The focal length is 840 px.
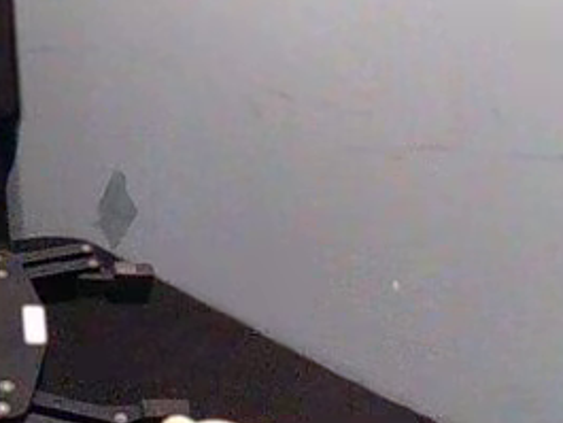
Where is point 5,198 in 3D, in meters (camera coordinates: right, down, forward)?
(-0.316, -0.015, 0.928)

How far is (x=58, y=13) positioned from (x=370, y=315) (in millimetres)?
455

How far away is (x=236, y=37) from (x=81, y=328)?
251mm

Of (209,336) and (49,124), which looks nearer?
(209,336)

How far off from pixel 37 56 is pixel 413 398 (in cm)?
53.8

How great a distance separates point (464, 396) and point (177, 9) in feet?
1.21

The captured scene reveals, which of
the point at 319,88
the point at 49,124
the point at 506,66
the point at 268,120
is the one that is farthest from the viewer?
the point at 49,124

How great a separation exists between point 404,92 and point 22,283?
0.28 metres

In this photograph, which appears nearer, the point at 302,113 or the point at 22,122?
the point at 302,113

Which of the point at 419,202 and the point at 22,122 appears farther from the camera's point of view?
the point at 22,122

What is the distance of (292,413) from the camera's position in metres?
0.53

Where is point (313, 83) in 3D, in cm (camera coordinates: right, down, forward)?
(2.0, -8.7, 57.6)

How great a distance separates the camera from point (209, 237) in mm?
686

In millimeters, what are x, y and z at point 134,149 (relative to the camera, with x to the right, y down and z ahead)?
(-133, -56, 747)

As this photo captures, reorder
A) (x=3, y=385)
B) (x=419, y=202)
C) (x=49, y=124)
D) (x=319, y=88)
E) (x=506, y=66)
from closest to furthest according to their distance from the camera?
(x=3, y=385)
(x=506, y=66)
(x=419, y=202)
(x=319, y=88)
(x=49, y=124)

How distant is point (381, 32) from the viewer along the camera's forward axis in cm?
52.7

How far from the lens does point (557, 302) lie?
0.47 m

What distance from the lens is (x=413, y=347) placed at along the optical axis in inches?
21.47

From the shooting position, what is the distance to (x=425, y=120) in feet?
1.69

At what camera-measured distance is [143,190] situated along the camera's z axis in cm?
74.8

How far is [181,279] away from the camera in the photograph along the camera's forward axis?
722 mm

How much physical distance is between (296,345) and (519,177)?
0.736 ft

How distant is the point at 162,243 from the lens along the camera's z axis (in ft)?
2.42
